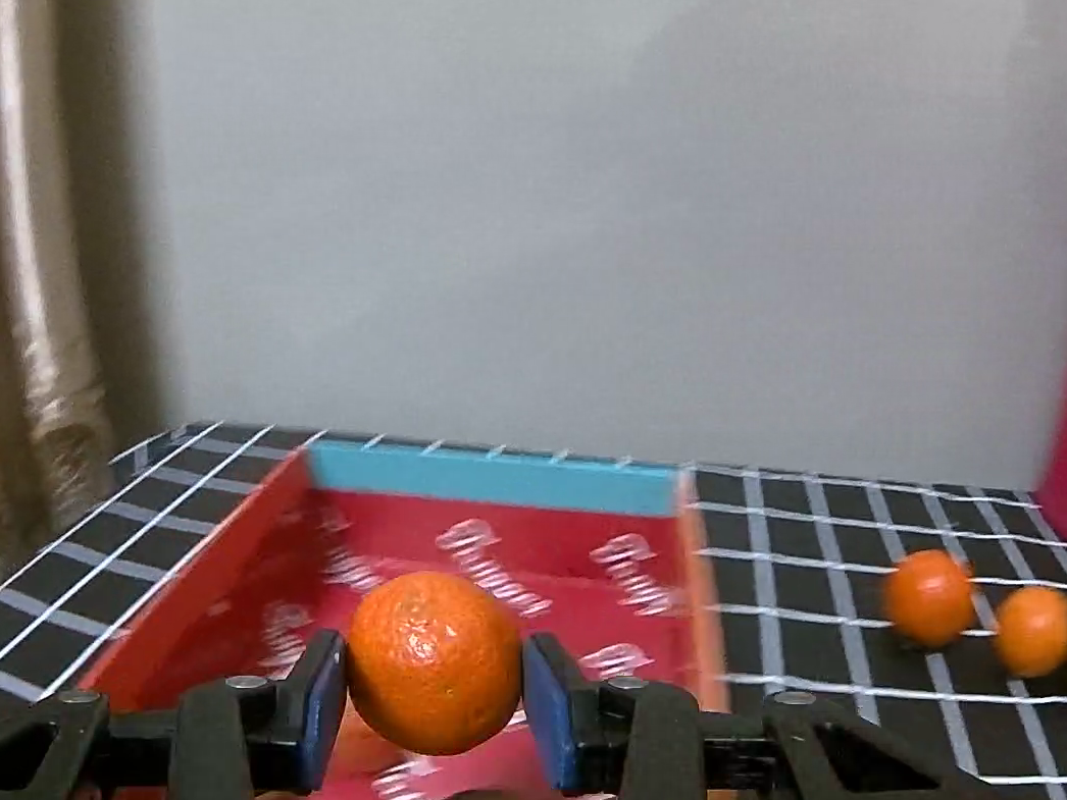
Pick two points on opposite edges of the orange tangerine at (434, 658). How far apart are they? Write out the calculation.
Physical span ≈ 3.7 cm
Edge pixels: (434, 572), (434, 757)
Apparent span = 757 - 572 = 185 px
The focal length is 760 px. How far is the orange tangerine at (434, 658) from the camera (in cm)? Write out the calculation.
Distance from the camera = focal length × physical span / apparent span = 760 × 3.7 / 185 = 15.2 cm
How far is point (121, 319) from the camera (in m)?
0.58
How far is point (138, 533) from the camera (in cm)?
38.7
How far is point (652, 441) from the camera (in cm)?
49.3
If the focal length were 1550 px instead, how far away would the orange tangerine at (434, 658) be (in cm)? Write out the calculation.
Distance from the camera = focal length × physical span / apparent span = 1550 × 3.7 / 185 = 31.0 cm
